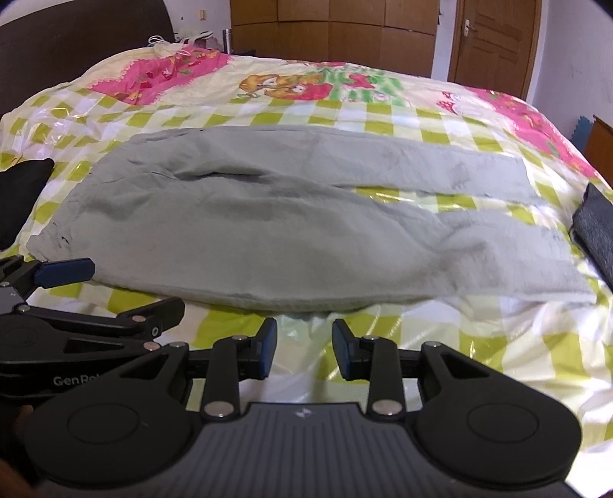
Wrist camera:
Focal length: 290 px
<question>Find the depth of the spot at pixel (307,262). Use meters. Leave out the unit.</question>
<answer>0.262</answer>
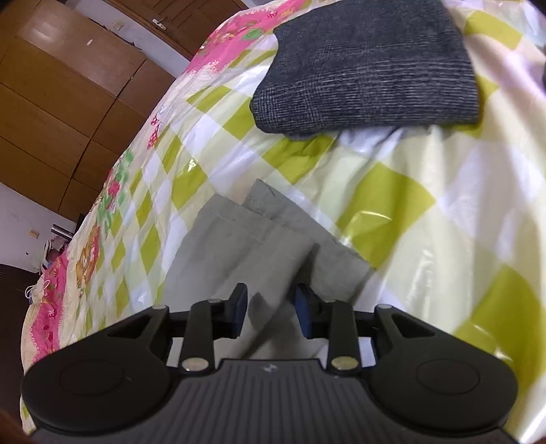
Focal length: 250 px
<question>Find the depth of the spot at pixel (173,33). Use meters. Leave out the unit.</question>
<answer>1.845</answer>
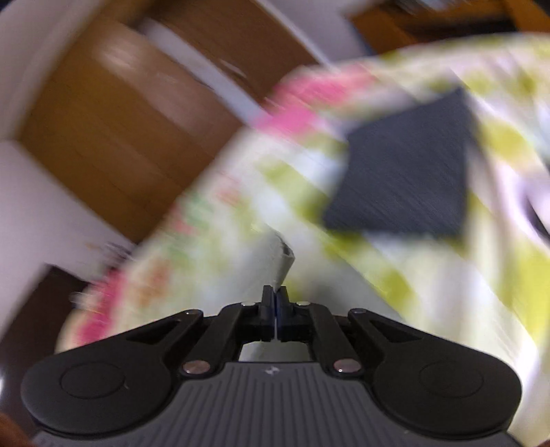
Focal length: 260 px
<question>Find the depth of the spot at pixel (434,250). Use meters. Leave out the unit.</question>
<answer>0.201</answer>
